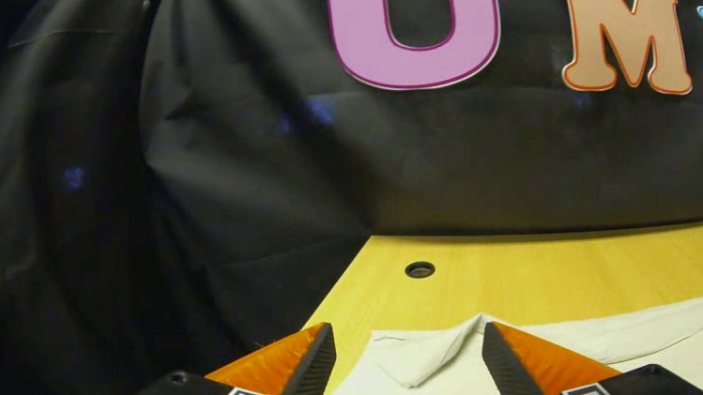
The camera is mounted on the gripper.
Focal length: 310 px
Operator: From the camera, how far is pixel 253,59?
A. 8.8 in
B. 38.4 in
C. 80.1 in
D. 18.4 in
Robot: D
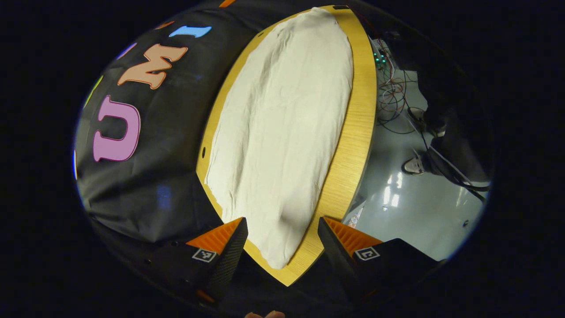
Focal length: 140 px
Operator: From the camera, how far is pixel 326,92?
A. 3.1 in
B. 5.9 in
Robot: B
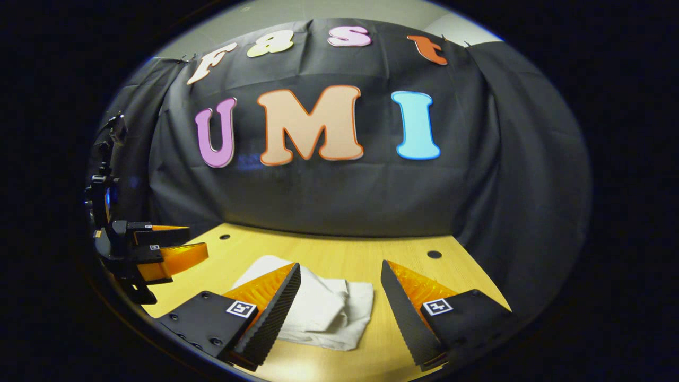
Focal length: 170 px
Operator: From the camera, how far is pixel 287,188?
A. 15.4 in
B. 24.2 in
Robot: B
